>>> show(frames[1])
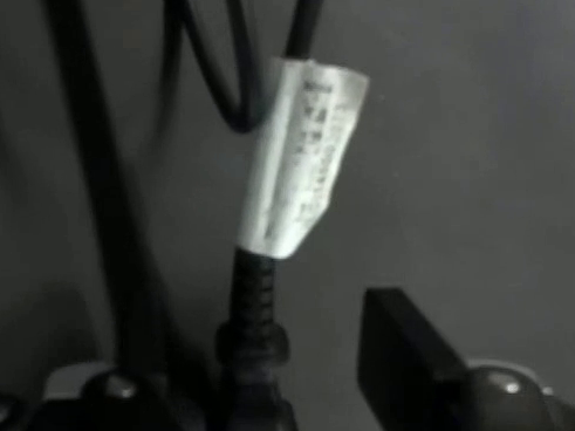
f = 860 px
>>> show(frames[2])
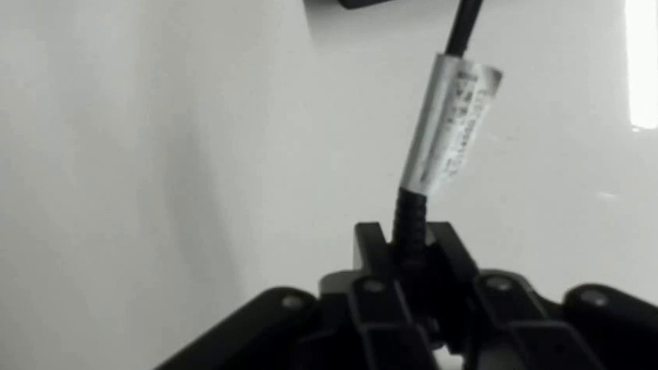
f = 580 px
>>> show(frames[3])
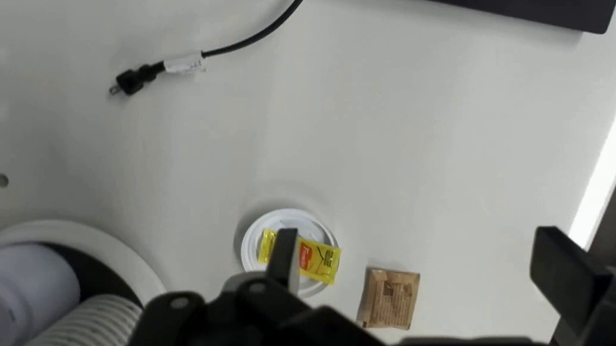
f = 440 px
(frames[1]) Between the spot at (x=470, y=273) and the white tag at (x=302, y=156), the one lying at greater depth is the spot at (x=470, y=273).
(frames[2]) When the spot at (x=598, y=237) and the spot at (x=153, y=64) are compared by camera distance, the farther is the spot at (x=598, y=237).
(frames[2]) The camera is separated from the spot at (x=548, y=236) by 29 centimetres.
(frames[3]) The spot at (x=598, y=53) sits 34 centimetres from the camera.
